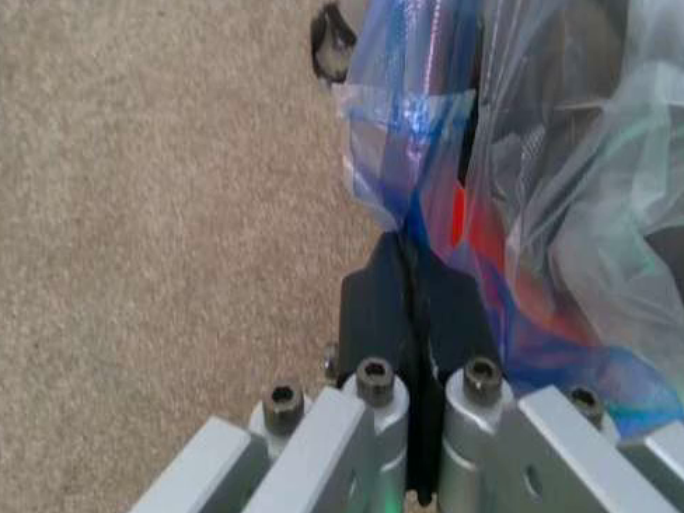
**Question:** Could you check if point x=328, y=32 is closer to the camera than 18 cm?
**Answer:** no

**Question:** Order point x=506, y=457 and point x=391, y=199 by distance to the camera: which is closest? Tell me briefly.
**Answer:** Point x=506, y=457, by the look of it.

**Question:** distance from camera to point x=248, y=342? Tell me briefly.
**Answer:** I'd say 32.7 cm.

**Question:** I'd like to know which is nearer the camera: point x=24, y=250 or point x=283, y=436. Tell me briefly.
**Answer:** That's point x=283, y=436.

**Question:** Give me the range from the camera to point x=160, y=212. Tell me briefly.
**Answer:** It's about 34.7 cm away.

